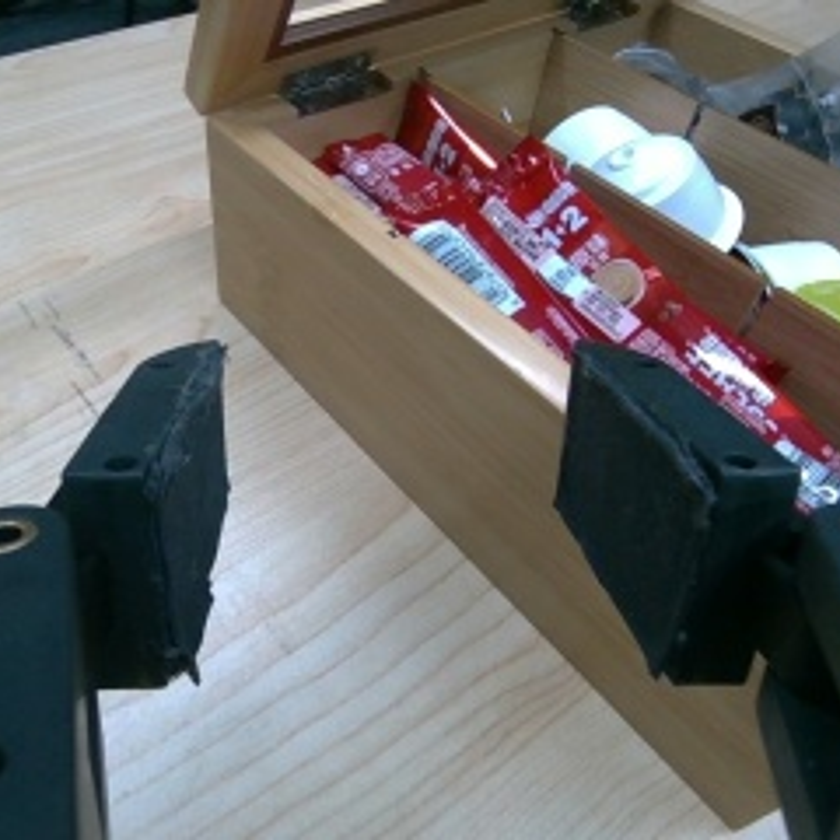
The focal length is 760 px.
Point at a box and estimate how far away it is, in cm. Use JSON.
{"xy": [442, 386], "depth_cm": 19.4}
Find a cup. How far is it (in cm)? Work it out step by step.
Pixel: (652, 166)
Edge pixels: (625, 147), (741, 218)
Apparent size = √((741 - 625)² + (218 - 147)²) = 136 px
Actual size ≈ 4.3 cm
Distance = focal length · actual size / apparent size = 760 · 4.3 / 136 = 24.0 cm
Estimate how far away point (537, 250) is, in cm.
20.6
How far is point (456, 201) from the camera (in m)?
0.21
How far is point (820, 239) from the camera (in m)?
0.24
